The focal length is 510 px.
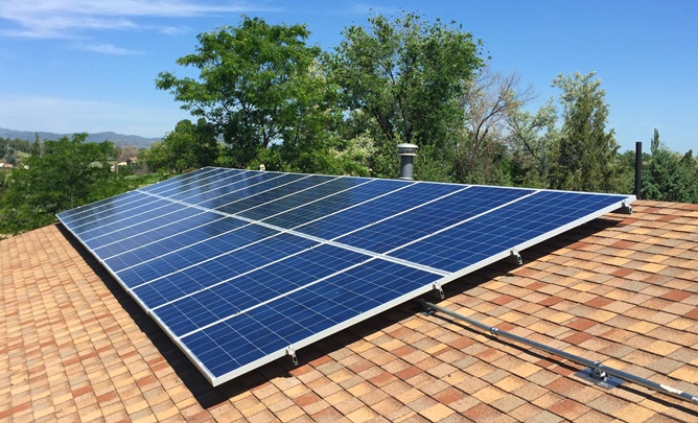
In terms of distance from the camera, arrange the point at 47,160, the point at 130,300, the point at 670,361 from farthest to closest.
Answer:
1. the point at 47,160
2. the point at 130,300
3. the point at 670,361

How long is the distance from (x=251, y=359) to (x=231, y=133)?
35.4m

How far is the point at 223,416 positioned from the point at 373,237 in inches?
149

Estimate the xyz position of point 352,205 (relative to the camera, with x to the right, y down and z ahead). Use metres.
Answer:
(0.08, -0.13, 10.75)

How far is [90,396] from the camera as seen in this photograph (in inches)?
257

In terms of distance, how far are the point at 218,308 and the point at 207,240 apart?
3.66 m

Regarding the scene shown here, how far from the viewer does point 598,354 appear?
203 inches

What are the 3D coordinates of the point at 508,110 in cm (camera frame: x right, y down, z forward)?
(1866, -1187, 6025)

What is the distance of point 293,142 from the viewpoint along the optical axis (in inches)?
1532

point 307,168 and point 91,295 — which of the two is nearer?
point 91,295

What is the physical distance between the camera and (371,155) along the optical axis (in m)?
50.1

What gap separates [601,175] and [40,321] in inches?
2064

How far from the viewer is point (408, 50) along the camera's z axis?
51.1 m

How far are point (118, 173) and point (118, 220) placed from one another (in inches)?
858

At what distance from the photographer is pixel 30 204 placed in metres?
31.1

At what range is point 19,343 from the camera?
905cm

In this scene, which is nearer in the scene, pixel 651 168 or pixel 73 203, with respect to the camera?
pixel 73 203

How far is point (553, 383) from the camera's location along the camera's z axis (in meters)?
4.86

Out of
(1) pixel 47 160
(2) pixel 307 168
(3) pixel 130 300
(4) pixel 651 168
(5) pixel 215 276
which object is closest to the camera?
(5) pixel 215 276

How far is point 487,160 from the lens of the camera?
203 ft

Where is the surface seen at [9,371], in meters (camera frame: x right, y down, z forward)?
(-5.24, 2.47, 7.95)

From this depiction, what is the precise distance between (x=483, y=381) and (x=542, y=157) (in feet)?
198

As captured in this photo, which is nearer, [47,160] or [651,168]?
[47,160]
